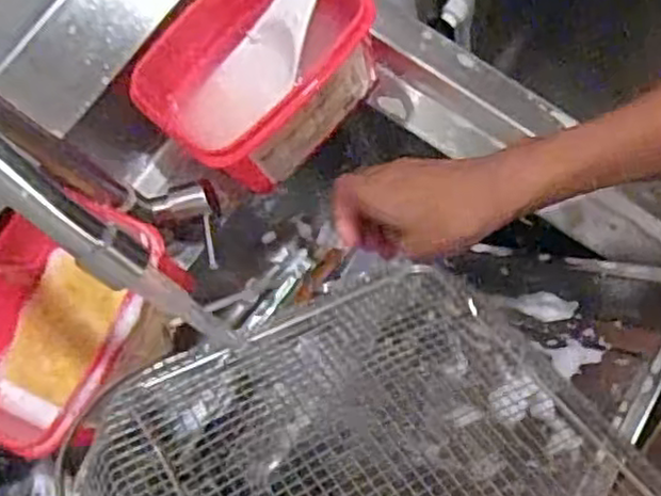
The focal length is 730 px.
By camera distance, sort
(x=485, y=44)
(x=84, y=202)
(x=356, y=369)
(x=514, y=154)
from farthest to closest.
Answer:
(x=485, y=44) > (x=356, y=369) > (x=84, y=202) > (x=514, y=154)

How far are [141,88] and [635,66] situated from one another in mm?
652

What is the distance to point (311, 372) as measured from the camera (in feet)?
1.955

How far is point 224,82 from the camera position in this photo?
0.576 metres

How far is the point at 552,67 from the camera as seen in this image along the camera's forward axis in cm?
95.3

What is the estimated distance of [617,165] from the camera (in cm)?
38.7

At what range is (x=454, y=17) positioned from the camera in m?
0.919

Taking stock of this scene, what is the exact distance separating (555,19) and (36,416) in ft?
2.389

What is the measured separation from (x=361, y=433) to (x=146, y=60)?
1.002 ft

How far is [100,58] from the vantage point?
0.543 metres

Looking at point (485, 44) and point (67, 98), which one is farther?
point (485, 44)

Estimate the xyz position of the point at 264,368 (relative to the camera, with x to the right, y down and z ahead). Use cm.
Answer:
(-4.8, 9.6, 59.1)

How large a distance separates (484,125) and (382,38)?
0.344 feet

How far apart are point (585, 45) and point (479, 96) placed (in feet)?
1.443

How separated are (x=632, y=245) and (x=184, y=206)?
324 mm

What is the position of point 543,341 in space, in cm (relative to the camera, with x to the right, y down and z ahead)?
(17.2, 7.5, 56.4)

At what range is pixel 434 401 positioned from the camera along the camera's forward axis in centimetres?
58.7

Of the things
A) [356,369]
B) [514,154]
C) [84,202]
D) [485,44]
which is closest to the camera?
[514,154]

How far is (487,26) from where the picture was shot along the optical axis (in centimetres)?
93.0

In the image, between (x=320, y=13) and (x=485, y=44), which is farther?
(x=485, y=44)

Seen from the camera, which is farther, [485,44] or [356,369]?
[485,44]

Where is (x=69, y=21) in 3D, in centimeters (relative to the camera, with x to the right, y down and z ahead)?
(-15.6, -13.9, 52.9)

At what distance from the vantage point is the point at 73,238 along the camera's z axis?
0.319 meters
